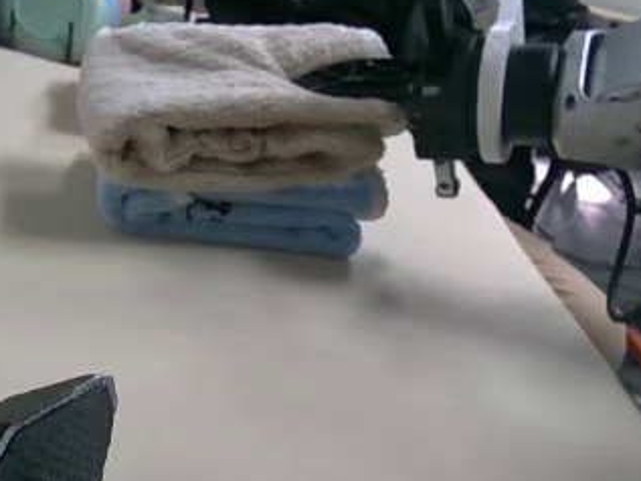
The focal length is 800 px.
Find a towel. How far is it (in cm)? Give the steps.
Location: (191, 108)
Edge pixels: (79, 109), (395, 109)
Size in the image = 395 - 79 = 316 px
Physical size ~ 15.4 cm
Distance from the camera = focal length * physical size / size in the image = 800 * 15.4 / 316 = 39.0 cm
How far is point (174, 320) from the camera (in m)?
0.33
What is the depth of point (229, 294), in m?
0.37
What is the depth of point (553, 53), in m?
0.37
